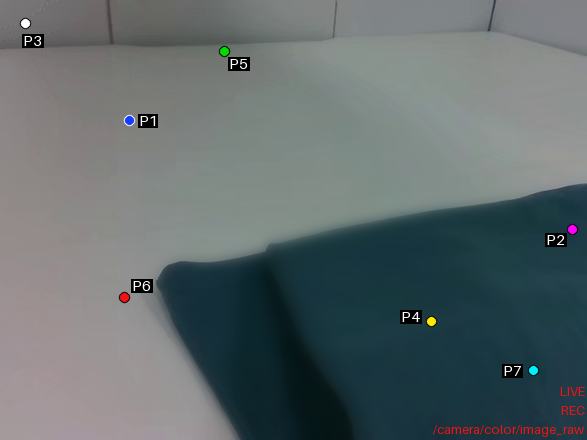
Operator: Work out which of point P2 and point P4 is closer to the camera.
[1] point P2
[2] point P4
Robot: 2
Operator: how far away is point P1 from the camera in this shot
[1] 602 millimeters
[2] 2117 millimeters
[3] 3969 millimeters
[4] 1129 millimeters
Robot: 1
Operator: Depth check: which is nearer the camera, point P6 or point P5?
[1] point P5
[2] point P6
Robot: 2
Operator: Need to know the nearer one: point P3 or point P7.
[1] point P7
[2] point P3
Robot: 1
